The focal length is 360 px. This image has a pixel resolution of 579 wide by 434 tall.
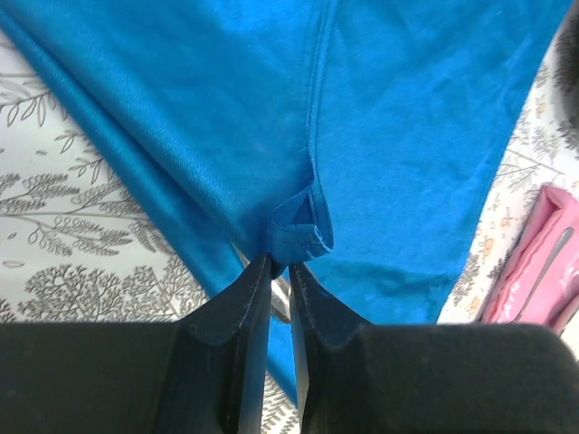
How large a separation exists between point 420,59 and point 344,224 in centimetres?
10.6

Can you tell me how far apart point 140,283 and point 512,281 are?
0.32 meters

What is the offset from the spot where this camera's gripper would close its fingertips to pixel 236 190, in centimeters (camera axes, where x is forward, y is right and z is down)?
(1.9, -2.0, -3.2)

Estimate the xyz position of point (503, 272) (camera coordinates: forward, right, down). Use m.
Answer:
(0.330, 0.208, 0.049)

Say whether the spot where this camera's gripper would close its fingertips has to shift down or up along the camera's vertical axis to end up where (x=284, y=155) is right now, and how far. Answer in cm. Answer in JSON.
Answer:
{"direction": "up", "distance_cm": 5.0}

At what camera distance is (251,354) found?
8.2 cm

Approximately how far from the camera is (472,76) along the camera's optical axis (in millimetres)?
231

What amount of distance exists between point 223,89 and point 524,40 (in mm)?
220

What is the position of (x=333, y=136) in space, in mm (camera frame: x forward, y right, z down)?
(192, 28, -45)

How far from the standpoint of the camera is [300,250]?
0.512 ft

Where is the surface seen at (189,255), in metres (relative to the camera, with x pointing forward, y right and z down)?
(0.169, -0.044, 0.017)

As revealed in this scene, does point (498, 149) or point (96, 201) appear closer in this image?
point (96, 201)

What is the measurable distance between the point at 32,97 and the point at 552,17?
31.6 cm

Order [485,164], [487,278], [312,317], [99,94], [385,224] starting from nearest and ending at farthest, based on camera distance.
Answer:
[312,317]
[99,94]
[385,224]
[485,164]
[487,278]

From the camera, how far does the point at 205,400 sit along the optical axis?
0.05m

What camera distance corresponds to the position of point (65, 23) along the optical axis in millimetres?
120

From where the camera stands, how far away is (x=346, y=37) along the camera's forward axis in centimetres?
17.8

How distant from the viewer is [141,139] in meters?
0.14

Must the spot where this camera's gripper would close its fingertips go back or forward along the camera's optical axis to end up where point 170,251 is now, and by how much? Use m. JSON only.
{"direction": "forward", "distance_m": 0.021}

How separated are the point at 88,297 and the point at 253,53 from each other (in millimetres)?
131

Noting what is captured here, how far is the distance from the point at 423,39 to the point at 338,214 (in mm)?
112

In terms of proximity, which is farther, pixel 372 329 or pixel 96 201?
pixel 96 201

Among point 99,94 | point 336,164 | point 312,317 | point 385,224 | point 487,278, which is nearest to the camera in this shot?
point 312,317

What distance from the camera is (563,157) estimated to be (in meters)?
0.32

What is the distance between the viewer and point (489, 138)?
10.18 inches

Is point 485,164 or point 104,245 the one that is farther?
point 485,164

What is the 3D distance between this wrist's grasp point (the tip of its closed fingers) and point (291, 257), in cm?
0.8
